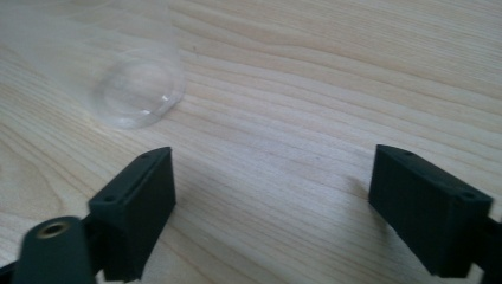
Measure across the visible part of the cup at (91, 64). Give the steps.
Physical size ~ 8.5 cm
Opposite edges: (32, 64), (180, 64)
Size in the image = 180 - 32 = 148 px
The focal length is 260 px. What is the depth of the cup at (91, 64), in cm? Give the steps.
Depth = focal length * physical size / size in the image = 260 * 8.5 / 148 = 14.9 cm
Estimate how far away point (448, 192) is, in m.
0.06
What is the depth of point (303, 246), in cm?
9.7
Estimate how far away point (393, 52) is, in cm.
14.3
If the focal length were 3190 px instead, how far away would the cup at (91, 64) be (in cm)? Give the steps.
Depth = focal length * physical size / size in the image = 3190 * 8.5 / 148 = 183.2 cm
